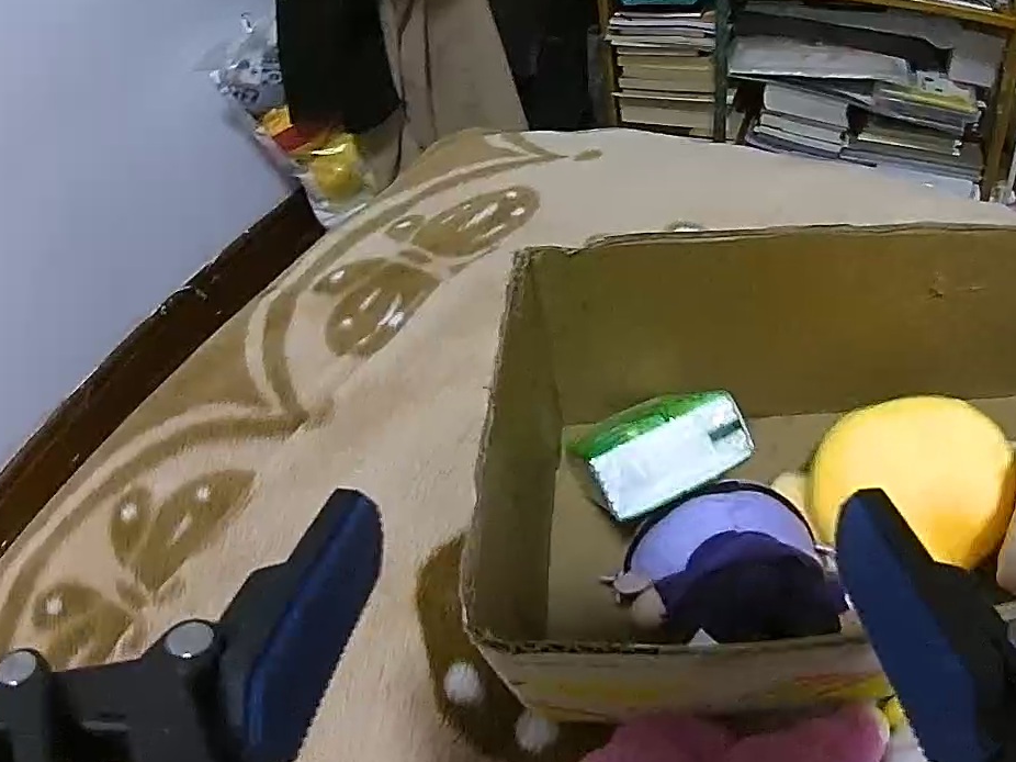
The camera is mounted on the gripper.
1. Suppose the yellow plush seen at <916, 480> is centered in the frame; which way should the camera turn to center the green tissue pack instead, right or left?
Left
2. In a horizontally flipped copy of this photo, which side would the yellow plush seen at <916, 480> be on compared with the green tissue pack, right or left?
Left
